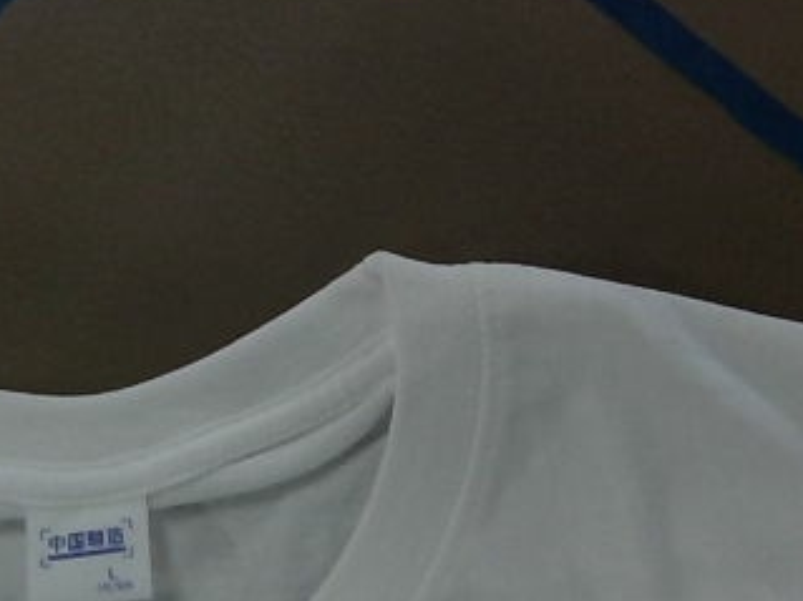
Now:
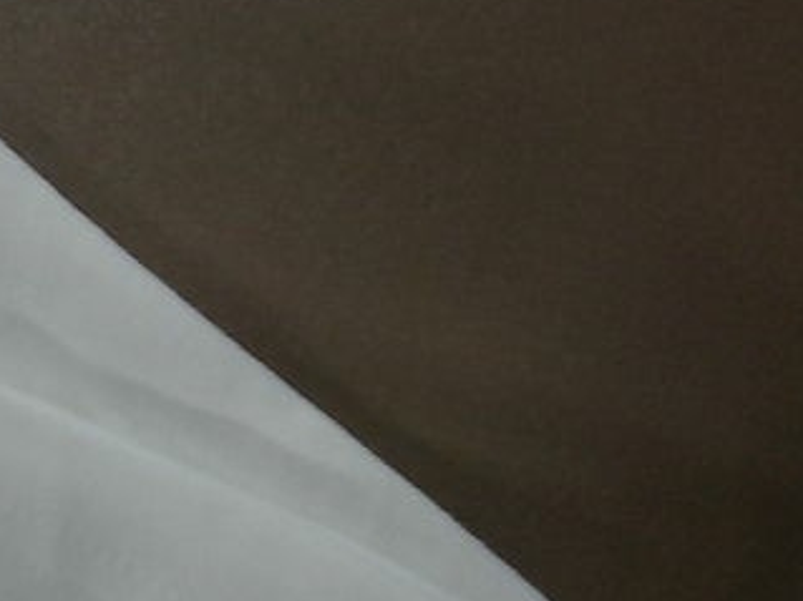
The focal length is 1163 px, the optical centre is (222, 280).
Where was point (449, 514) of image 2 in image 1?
out of view
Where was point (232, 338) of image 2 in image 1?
out of view
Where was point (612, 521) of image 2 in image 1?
out of view
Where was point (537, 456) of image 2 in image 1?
out of view
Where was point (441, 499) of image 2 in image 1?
out of view
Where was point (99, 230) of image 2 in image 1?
out of view
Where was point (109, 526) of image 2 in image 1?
out of view
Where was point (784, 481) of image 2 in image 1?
out of view
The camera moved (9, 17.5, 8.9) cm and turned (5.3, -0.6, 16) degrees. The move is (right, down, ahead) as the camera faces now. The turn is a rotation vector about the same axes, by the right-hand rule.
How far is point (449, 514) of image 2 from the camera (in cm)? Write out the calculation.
In image 1: out of view, so can't triangulate
Depth by eye ≈ 15.5 cm
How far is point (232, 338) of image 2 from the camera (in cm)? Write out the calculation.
In image 1: out of view, so can't triangulate
Depth by eye ≈ 16.4 cm
